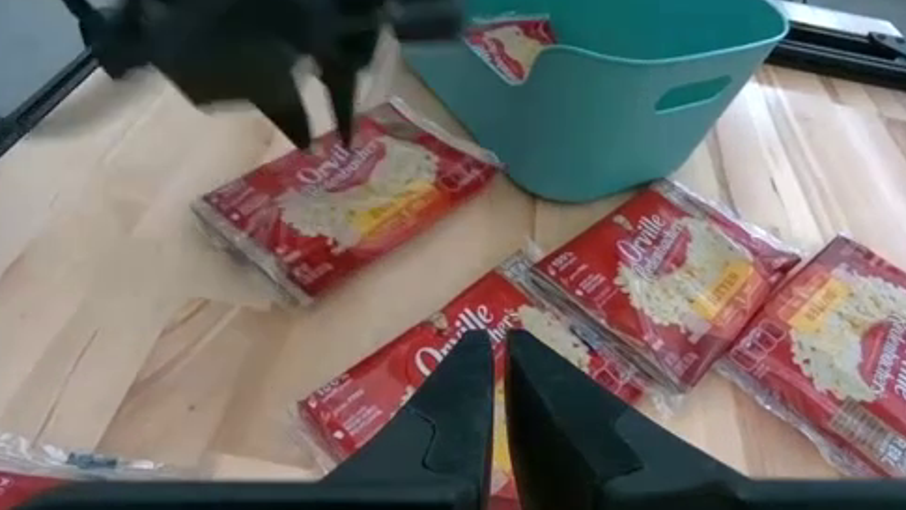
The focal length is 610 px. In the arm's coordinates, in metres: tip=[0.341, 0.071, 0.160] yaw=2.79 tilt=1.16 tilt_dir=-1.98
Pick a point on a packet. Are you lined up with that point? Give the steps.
Packet: at (667, 273)
Going straight down, the gripper lands: below the picture
Error right in the picture: about 0.143 m
Error up in the picture: about 0.181 m
Picture right, in the arm's axes = (cos(yaw), sin(yaw)) = (cos(2.79), sin(2.79)) = (-0.939, 0.344)
Picture up, in the arm's axes = (-sin(yaw), cos(yaw)) = (-0.344, -0.939)
Move = error right * picture right + error up * picture up = 0.143 * (-0.939, 0.344) + 0.181 * (-0.344, -0.939) = (-0.197, -0.121) m
New position = tip + move = (0.341, 0.071) + (-0.197, -0.121) = (0.144, -0.050) m
Distance to move = sqrt((-0.197)^2 + (-0.121)^2) = 0.231 m
Lined up (within 0.02 m)? 0.231 >= 0.02, so no
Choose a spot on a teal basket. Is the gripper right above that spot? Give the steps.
Teal basket: at (667, 32)
Going straight down, the gripper lands: below the picture
Error right in the picture: about 0.178 m
Error up in the picture: about 0.390 m
Picture right, in the arm's axes = (cos(yaw), sin(yaw)) = (cos(2.79), sin(2.79)) = (-0.939, 0.344)
Picture up, in the arm's axes = (-sin(yaw), cos(yaw)) = (-0.344, -0.939)
Move = error right * picture right + error up * picture up = 0.178 * (-0.939, 0.344) + 0.390 * (-0.344, -0.939) = (-0.301, -0.305) m
New position = tip + move = (0.341, 0.071) + (-0.301, -0.305) = (0.040, -0.234) m
Distance to move = sqrt((-0.301)^2 + (-0.305)^2) = 0.429 m
Lined up (within 0.02 m)? 0.429 >= 0.02, so no
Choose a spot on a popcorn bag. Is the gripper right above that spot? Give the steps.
Popcorn bag: at (858, 355)
Going straight down, the gripper lands: below the picture
Error right in the picture: about 0.241 m
Error up in the picture: about 0.132 m
Picture right, in the arm's axes = (cos(yaw), sin(yaw)) = (cos(2.79), sin(2.79)) = (-0.939, 0.344)
Picture up, in the arm's axes = (-sin(yaw), cos(yaw)) = (-0.344, -0.939)
Move = error right * picture right + error up * picture up = 0.241 * (-0.939, 0.344) + 0.132 * (-0.344, -0.939) = (-0.272, -0.041) m
New position = tip + move = (0.341, 0.071) + (-0.272, -0.041) = (0.069, 0.030) m
Distance to move = sqrt((-0.272)^2 + (-0.041)^2) = 0.275 m
Lined up (within 0.02 m)? 0.275 >= 0.02, so no
